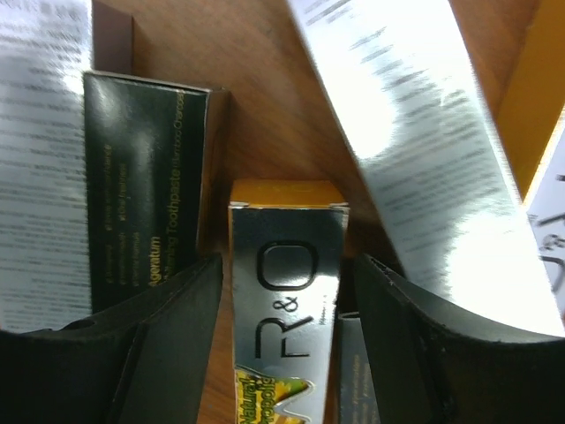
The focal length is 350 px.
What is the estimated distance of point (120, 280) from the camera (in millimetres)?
133

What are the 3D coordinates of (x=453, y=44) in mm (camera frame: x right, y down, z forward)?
(50, -53, 105)

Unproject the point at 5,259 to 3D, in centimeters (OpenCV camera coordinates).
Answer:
(-11.3, 1.7, 13.7)

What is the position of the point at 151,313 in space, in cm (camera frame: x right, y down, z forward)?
(-3.3, 2.3, 8.3)

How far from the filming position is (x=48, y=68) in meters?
0.112

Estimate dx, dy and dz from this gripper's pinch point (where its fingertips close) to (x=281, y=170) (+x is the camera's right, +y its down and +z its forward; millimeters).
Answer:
(-3, -41, 22)

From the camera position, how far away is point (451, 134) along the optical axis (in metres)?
0.112

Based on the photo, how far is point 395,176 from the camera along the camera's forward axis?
12.0 centimetres

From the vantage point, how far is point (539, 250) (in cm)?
15.4

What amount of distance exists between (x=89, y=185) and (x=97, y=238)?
2.0 cm

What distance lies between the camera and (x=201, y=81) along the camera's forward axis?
0.154 m

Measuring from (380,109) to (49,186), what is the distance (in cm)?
12.2

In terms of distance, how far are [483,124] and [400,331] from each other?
0.070 meters

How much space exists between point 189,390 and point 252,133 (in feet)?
0.363

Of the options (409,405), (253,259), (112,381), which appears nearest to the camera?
(112,381)

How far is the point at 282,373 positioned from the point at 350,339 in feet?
0.127

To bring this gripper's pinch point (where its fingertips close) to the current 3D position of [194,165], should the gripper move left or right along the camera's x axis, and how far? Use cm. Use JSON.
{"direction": "left", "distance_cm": 3.1}

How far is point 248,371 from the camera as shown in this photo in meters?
0.165

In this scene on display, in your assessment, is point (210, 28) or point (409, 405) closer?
point (409, 405)

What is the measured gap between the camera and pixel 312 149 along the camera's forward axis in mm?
169

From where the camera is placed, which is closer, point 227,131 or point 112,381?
point 112,381

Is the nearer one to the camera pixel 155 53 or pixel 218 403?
pixel 155 53

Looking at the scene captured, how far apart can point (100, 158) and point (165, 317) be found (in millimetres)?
64

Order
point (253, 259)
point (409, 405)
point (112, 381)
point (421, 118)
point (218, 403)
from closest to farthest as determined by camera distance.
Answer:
point (112, 381) → point (409, 405) → point (421, 118) → point (253, 259) → point (218, 403)

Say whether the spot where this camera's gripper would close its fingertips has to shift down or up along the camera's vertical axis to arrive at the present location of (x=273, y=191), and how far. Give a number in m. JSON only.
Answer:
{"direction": "up", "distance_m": 0.030}

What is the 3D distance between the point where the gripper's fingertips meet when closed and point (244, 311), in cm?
3.0

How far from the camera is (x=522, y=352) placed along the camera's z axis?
0.045 meters
